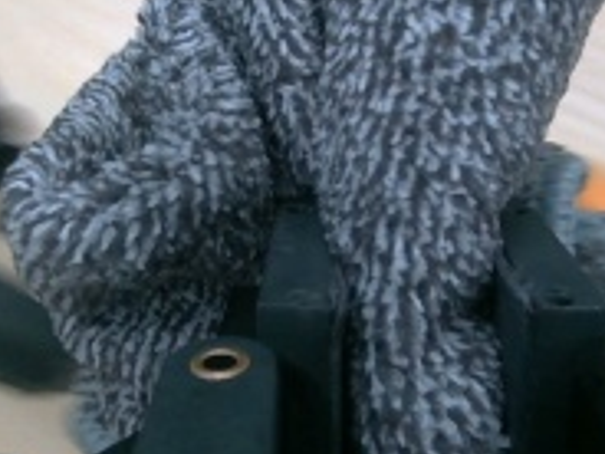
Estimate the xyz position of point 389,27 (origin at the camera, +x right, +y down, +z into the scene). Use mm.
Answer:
(10, -24, 84)

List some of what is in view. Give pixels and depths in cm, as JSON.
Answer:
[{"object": "bunched grey knitted cloth", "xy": [419, 24], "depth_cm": 8.2}]

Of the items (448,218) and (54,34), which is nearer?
(448,218)

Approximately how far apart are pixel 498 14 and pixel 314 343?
43 mm

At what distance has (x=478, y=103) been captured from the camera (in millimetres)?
80

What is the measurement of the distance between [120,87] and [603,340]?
70 mm

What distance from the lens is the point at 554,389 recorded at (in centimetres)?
7.3

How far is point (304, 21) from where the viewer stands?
9.3 cm

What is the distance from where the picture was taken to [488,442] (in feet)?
0.247

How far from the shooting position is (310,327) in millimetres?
73

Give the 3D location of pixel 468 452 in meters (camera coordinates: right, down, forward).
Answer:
(0.017, 0.024, 0.075)

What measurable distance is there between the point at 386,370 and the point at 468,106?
0.101 feet

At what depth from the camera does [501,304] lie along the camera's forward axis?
0.260 ft

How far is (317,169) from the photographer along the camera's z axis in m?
0.090

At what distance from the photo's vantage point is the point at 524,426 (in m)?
0.074

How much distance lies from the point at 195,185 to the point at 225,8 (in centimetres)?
2.7

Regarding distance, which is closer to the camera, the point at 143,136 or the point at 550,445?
the point at 550,445

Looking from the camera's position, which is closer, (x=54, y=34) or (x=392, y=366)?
(x=392, y=366)
